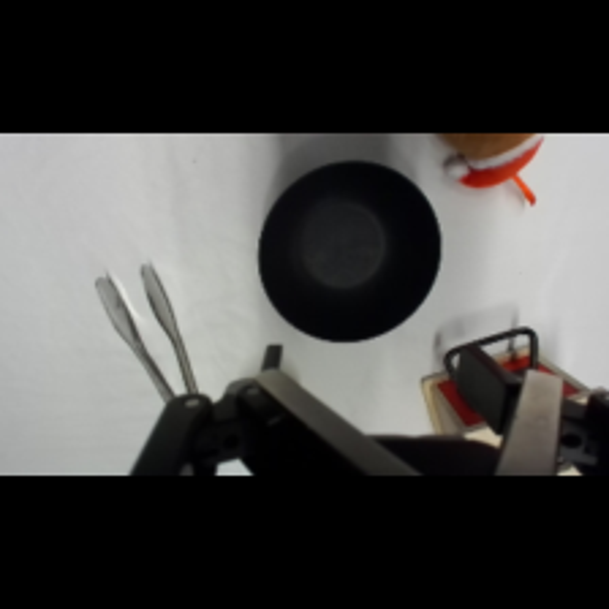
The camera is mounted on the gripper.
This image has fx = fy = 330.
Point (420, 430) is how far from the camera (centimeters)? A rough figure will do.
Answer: Close to 46 centimeters.
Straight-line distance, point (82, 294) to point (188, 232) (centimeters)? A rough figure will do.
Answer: Around 15 centimeters.
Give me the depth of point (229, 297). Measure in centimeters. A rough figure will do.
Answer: Looks like 40 centimeters.
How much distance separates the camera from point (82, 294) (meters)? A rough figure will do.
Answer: It's 0.39 meters away.
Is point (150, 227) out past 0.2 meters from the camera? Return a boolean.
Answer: true
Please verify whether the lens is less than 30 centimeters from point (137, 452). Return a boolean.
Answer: false
